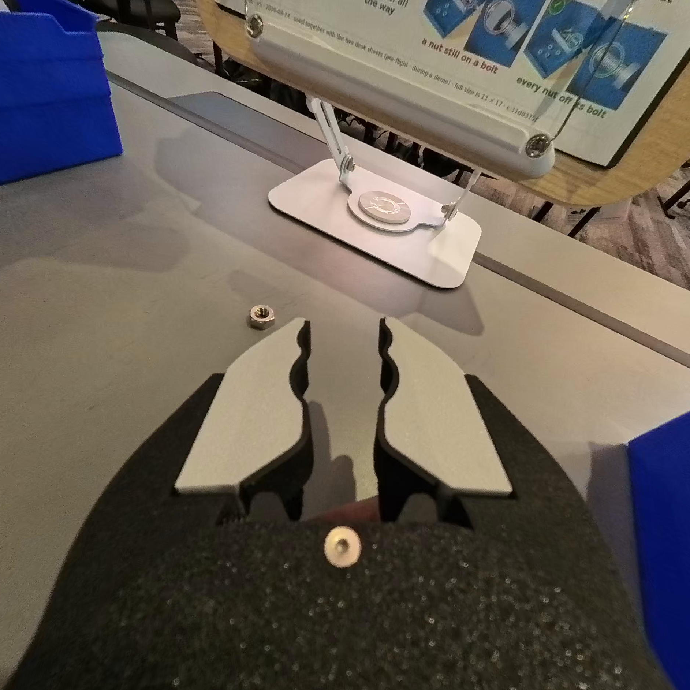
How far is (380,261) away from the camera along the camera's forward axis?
29.3 cm

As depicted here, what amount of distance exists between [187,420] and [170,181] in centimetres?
32.0

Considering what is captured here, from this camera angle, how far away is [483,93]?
0.178 metres

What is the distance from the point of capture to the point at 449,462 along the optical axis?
67 millimetres

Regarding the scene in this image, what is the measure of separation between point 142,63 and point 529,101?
0.611 m

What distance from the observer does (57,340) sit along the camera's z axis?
17.8 cm

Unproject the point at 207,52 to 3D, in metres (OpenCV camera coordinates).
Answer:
(-1.351, -2.862, 2.881)

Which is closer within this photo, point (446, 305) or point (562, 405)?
point (562, 405)

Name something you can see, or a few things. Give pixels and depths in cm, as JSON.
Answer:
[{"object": "small steel hex nut", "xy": [261, 317], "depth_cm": 22.0}]

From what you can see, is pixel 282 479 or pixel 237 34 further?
pixel 237 34

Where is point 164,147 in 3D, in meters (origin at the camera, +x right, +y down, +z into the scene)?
(-0.205, -0.224, 0.336)

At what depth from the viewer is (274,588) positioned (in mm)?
45

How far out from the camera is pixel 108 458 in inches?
5.83

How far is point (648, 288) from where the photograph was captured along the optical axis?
37.2cm

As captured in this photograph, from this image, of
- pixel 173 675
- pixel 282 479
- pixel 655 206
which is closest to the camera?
pixel 173 675

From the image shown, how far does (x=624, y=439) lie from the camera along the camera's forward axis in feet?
0.728

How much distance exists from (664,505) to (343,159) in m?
0.402

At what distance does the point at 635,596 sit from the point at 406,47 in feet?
1.127
